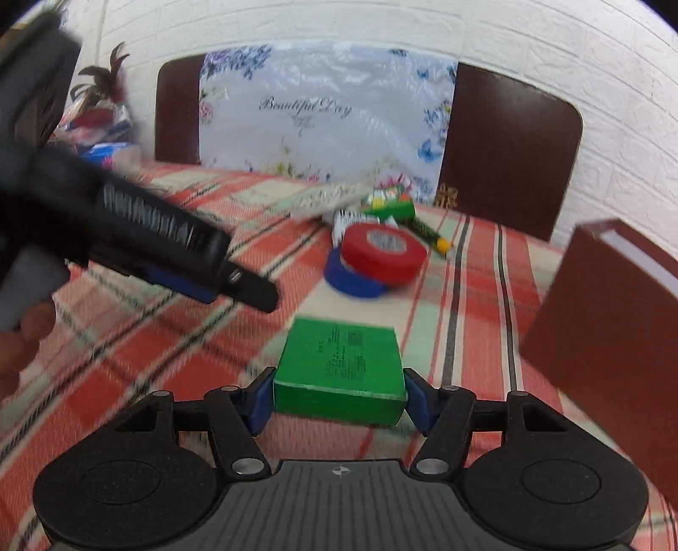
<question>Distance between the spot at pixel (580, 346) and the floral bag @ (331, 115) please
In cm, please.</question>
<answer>48.5 cm</answer>
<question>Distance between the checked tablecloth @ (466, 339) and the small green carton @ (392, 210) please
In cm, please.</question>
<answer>19.6 cm</answer>
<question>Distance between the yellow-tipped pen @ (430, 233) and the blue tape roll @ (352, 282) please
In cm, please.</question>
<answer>15.0 cm</answer>
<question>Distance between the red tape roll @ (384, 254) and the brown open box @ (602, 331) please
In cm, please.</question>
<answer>17.5 cm</answer>
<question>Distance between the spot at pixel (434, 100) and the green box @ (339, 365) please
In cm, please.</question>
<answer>45.4 cm</answer>
